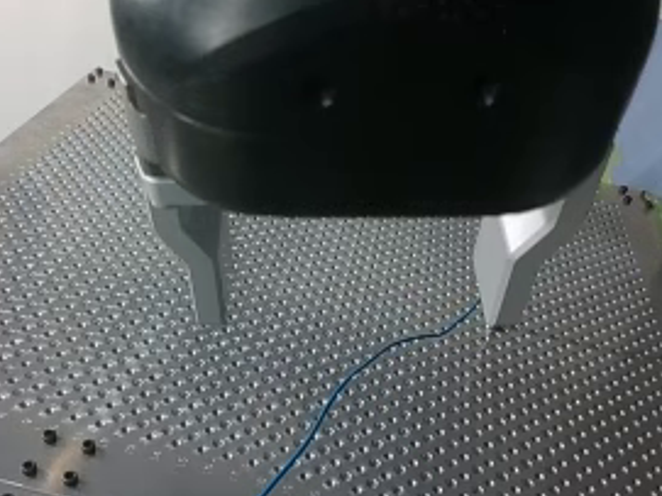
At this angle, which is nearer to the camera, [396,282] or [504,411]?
[504,411]

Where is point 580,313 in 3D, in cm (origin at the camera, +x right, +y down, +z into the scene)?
(26.2, 7.0, 79.3)

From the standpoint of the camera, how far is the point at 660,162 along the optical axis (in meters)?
1.248

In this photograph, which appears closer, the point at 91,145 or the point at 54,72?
the point at 91,145

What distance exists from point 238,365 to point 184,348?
0.163 feet

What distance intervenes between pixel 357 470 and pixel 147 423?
0.164 meters

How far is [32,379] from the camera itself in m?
0.573

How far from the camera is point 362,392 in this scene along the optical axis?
0.632 meters

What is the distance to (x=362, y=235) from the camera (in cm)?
84.4

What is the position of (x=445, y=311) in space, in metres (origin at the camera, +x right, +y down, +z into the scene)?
(0.116, 0.064, 0.753)

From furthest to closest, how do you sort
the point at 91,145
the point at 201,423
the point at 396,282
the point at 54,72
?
the point at 54,72 → the point at 91,145 → the point at 396,282 → the point at 201,423

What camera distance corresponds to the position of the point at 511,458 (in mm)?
601

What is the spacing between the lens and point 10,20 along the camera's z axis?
159.8cm

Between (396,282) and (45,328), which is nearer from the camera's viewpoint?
(45,328)

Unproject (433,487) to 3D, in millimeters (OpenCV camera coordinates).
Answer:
(78, 181, 559)

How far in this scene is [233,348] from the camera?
647 millimetres

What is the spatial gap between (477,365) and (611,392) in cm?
12.6

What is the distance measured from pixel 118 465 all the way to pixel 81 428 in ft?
0.146

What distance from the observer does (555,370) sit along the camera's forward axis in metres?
0.706

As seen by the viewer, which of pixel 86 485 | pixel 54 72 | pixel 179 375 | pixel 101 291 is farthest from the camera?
pixel 54 72

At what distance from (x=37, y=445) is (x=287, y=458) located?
0.596 feet

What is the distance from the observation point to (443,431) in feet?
2.004

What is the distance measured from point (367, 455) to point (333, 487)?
0.044 m
